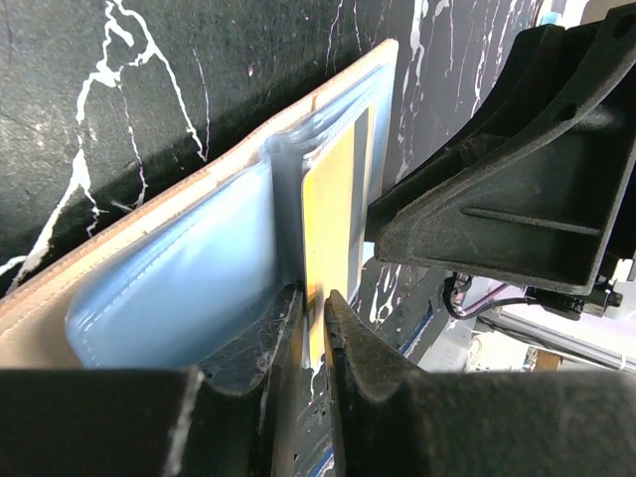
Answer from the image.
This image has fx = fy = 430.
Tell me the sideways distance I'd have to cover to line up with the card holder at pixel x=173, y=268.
3.1 centimeters left
